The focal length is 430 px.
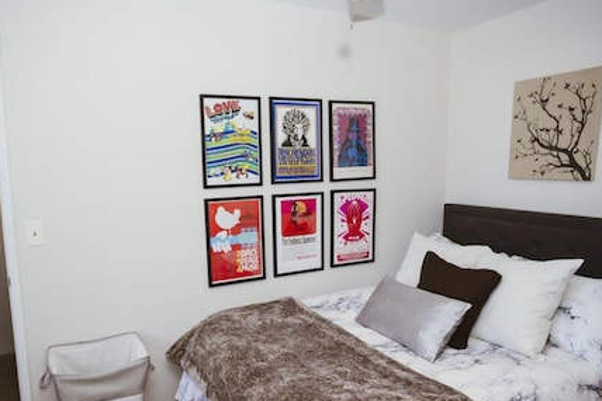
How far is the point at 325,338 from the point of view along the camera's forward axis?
7.03 feet

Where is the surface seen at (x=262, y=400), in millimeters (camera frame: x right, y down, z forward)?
(-152, 782, 1634)

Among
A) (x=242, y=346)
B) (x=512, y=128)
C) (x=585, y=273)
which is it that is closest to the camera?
(x=242, y=346)

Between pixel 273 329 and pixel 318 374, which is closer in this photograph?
pixel 318 374

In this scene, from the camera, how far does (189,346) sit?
7.58 feet

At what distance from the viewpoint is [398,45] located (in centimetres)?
314

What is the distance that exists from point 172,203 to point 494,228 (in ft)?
6.82

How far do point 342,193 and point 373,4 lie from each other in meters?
1.16

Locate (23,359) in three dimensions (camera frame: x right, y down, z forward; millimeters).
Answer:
(-1436, 821, 2106)

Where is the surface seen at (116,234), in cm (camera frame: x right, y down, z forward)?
(-100, 19, 229)

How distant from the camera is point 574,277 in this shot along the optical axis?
228cm

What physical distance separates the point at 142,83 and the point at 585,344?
2.50 m

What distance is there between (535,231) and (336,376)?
65.5 inches

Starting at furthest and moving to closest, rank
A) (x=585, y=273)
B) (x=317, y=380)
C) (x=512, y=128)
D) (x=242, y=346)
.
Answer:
1. (x=512, y=128)
2. (x=585, y=273)
3. (x=242, y=346)
4. (x=317, y=380)

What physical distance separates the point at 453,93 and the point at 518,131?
0.64 metres

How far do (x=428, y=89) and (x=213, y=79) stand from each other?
64.5 inches

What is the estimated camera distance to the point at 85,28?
2185 millimetres

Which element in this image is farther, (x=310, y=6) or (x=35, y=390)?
(x=310, y=6)

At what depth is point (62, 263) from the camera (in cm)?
218

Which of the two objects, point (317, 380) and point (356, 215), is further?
point (356, 215)

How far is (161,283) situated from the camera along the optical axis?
2.42m

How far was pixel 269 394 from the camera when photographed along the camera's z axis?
1656 mm

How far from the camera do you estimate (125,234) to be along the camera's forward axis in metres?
2.32
